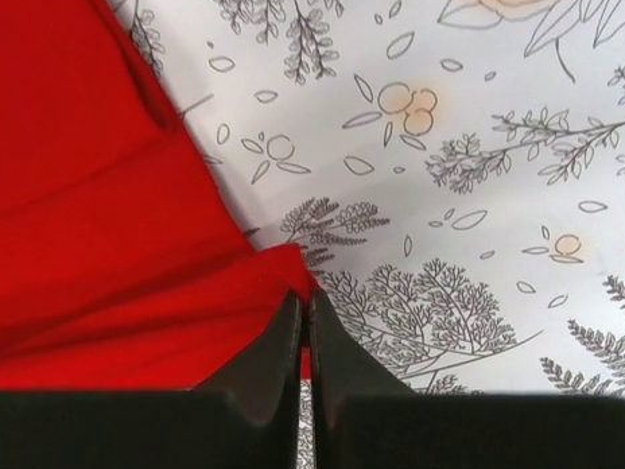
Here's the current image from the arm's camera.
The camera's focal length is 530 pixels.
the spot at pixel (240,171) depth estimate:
16.4cm.
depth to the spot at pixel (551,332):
18.1cm.
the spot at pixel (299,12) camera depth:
14.0cm.
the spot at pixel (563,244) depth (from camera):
16.5cm.
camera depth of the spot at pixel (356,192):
16.4cm.
